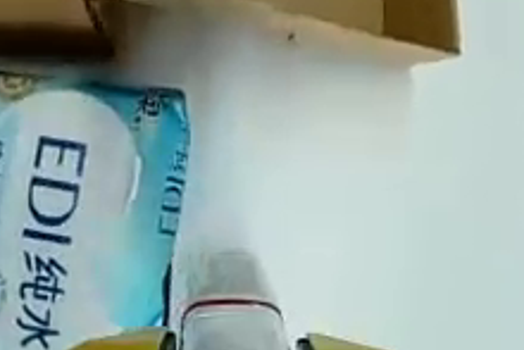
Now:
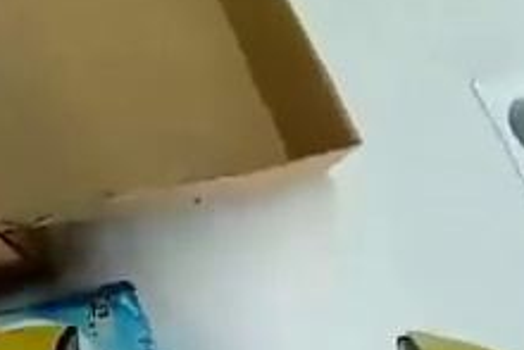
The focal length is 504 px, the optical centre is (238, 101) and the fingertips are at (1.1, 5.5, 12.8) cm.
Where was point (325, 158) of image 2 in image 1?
[420, 51]
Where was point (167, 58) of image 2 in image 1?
out of view
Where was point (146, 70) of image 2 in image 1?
out of view
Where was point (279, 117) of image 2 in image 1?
out of view
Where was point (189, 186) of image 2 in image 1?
[290, 18]
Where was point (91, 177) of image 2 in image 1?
out of view
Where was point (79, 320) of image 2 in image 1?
[126, 110]
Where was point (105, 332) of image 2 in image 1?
[148, 131]
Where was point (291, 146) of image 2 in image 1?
[390, 25]
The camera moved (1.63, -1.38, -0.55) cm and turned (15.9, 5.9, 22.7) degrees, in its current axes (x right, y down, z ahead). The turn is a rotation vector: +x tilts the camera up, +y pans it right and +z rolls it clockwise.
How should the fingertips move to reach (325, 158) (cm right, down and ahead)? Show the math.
Match in image 1: (420, 51)
Lens distortion: too large to triangulate
Depth ~ 22.1 cm
Right of the camera = (x - centre x) * depth / focal length = (325 - 238) * 22.1 / 504 = 3.8 cm
Down from the camera = (y - centre y) * depth / focal length = (158 - 101) * 22.1 / 504 = 2.5 cm
Offset = (right, down, depth) - fingertips = (3.8, 2.5, 22.1) - (1.1, 5.5, 12.8) = (2.7, -3.0, 9.3) cm
Between the fingers? no
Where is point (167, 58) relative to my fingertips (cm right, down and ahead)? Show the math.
Match in image 1: out of view, so can't triangulate
Depth ~ 25.4 cm
Right of the camera = (x - centre x) * depth / focal length = (167 - 238) * 25.4 / 504 = -3.6 cm
Down from the camera = (y - centre y) * depth / focal length = (58 - 101) * 25.4 / 504 = -2.2 cm
Offset = (right, down, depth) - fingertips = (-3.6, -2.2, 25.4) - (1.1, 5.5, 12.8) = (-4.7, -7.7, 12.6) cm
Between the fingers? no
